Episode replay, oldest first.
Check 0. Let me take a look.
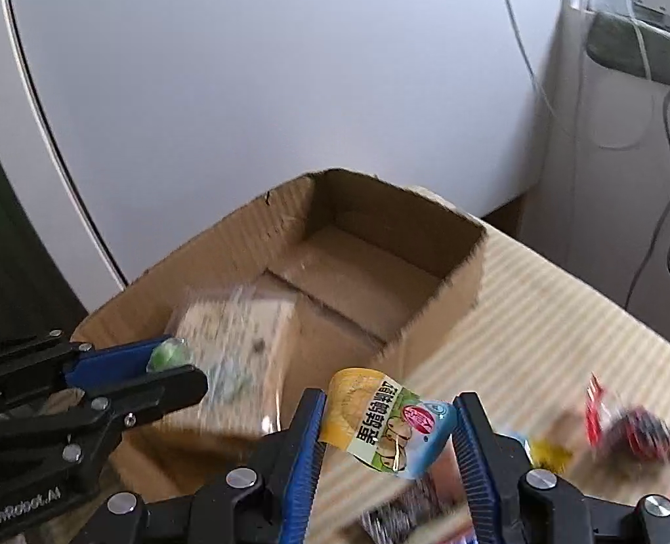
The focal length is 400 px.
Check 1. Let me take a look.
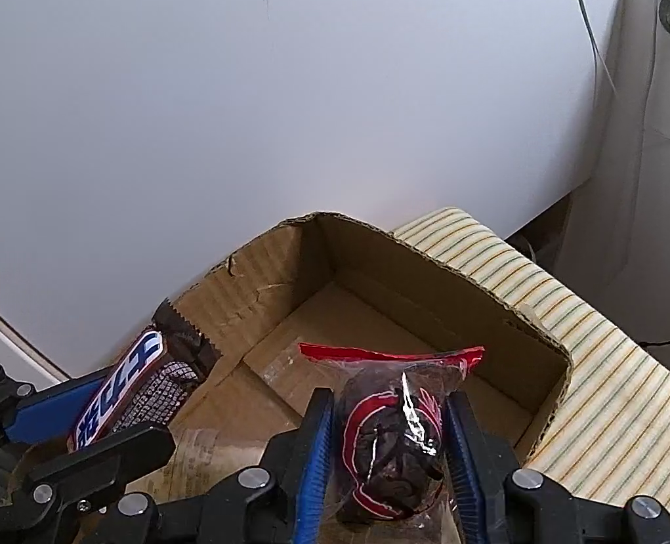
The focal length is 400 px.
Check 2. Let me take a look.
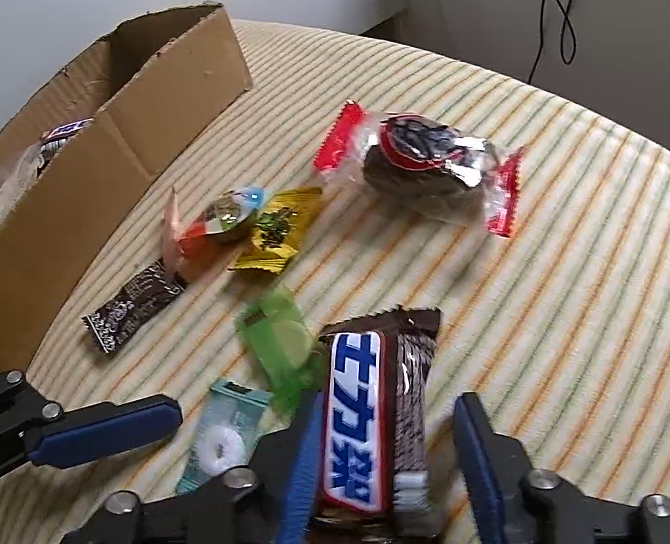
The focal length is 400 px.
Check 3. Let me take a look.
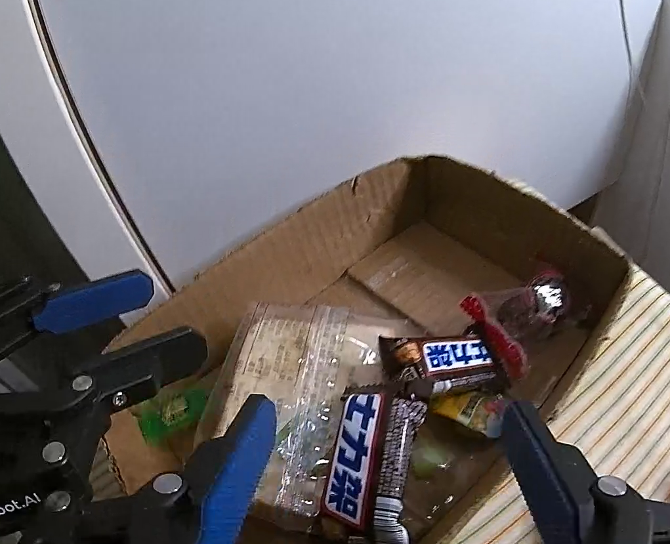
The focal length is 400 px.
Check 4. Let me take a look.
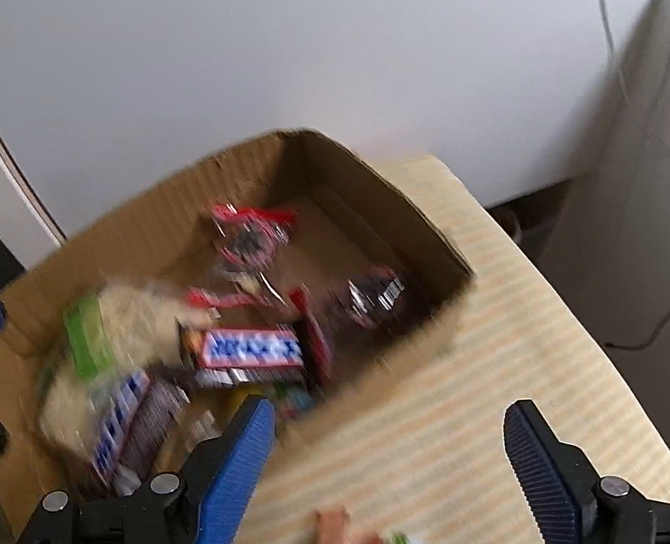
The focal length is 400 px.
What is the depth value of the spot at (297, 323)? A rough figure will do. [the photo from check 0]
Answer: 27cm.
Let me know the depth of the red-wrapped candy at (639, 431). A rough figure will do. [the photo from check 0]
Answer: 16cm.
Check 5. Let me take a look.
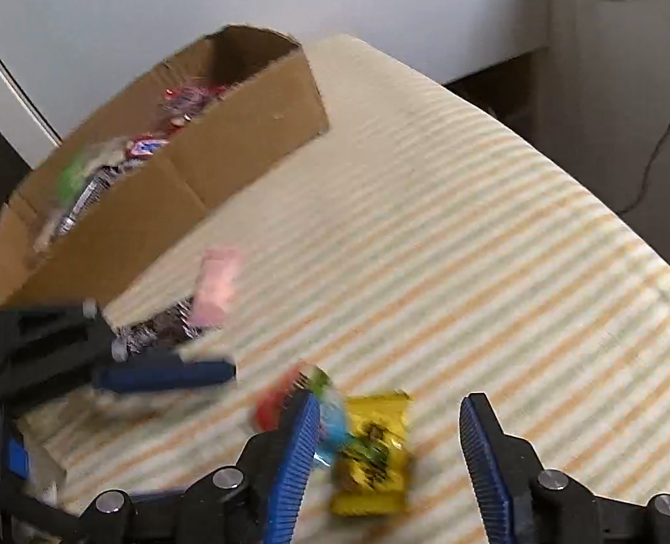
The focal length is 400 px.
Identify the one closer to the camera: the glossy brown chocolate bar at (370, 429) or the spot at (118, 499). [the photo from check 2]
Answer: The spot at (118, 499).
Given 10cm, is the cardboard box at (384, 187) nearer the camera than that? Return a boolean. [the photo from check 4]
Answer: False
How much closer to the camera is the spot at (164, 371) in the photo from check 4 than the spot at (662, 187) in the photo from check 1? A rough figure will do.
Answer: 21cm.
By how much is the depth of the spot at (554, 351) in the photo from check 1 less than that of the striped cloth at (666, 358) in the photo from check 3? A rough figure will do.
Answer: 5cm.
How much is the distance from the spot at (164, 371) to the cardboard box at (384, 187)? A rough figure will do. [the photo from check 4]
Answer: 14cm.
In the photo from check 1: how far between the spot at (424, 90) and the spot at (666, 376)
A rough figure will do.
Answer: 24cm.
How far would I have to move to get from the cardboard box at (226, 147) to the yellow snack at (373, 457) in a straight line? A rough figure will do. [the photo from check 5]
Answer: 18cm.
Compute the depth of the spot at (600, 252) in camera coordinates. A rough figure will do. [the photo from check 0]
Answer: 56cm.
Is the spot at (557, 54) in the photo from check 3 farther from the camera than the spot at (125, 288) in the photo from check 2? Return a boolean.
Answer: True
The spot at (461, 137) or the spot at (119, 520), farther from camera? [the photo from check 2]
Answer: The spot at (461, 137).
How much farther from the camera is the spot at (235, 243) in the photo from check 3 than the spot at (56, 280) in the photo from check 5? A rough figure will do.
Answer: 8cm.
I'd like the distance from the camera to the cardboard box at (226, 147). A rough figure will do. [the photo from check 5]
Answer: 22cm.
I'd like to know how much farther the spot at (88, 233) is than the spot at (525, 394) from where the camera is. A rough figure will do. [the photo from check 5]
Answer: 6cm.
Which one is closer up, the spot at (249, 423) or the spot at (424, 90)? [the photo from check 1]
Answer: The spot at (249, 423).
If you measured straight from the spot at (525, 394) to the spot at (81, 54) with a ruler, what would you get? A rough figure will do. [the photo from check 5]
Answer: 43cm.
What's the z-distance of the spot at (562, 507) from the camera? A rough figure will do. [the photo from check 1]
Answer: 6cm.
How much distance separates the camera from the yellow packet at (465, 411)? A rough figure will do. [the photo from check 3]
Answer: 18cm.
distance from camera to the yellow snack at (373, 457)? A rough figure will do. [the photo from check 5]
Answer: 13cm.
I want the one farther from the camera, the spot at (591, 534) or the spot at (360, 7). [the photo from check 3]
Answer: The spot at (360, 7).
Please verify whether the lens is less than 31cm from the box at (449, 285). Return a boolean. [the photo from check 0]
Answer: True
